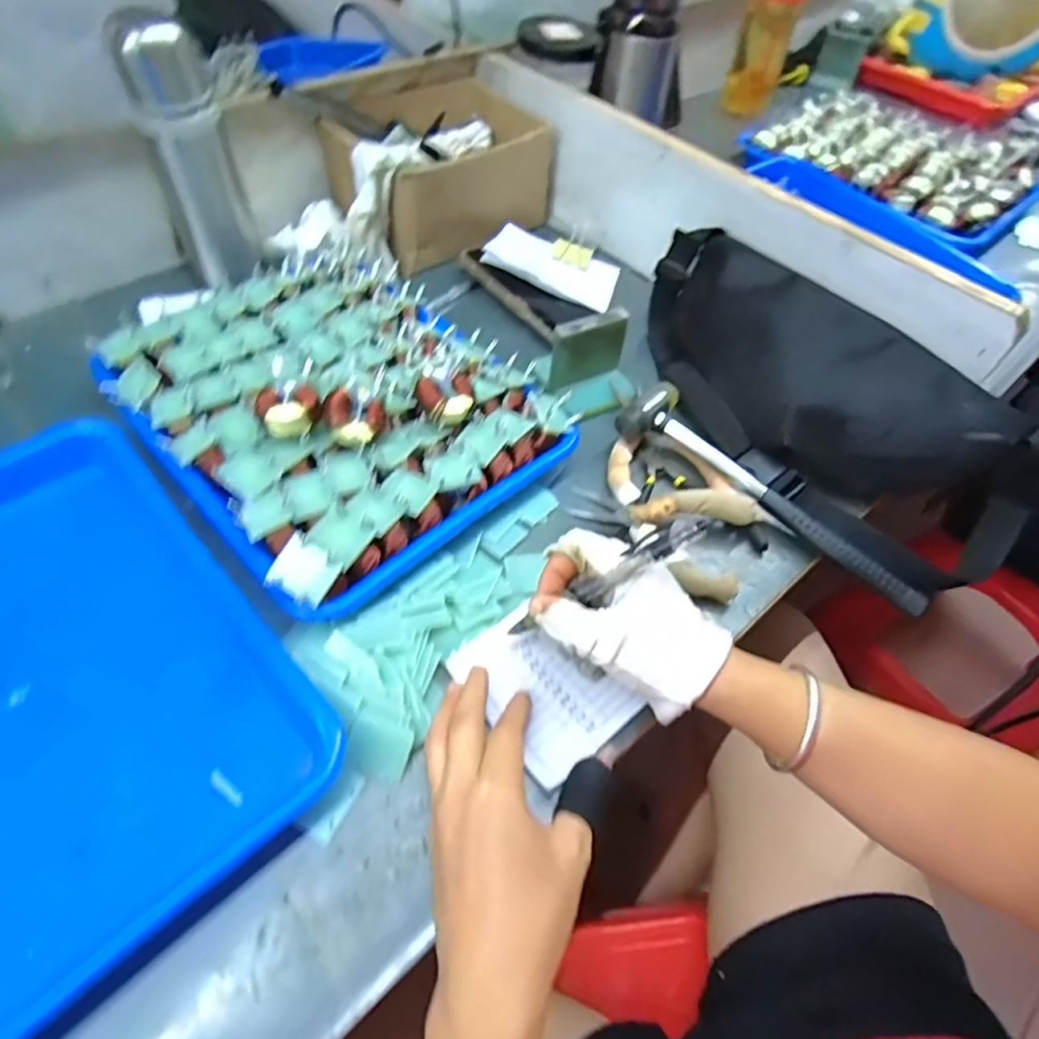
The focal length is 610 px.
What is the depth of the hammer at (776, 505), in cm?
43.7
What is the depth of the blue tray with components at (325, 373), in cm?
45.0
